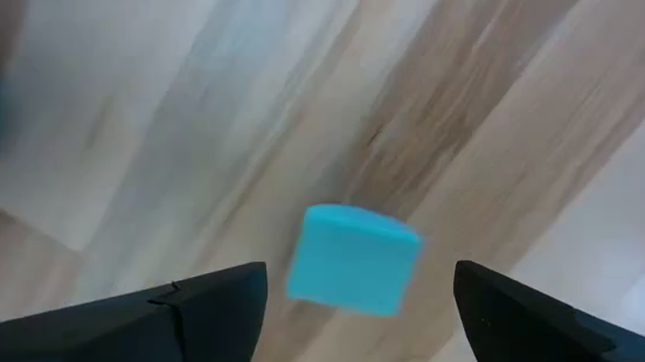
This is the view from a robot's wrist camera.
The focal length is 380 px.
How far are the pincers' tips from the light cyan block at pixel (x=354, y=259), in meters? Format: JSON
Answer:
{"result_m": 0.008}
